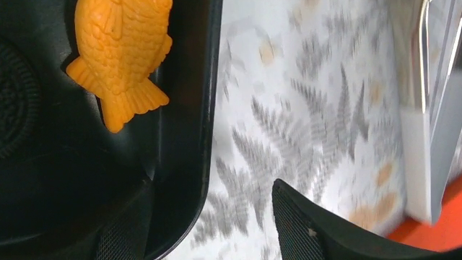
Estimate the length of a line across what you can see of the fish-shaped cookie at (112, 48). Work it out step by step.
Physical span ~ 3.4 cm
Opposite edges: (78, 46), (168, 52)
Span in the image = sqrt((168 - 78)**2 + (52 - 46)**2) = 90 px
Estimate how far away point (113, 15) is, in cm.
10.5
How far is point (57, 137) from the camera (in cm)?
12.3
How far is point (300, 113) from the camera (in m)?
0.189
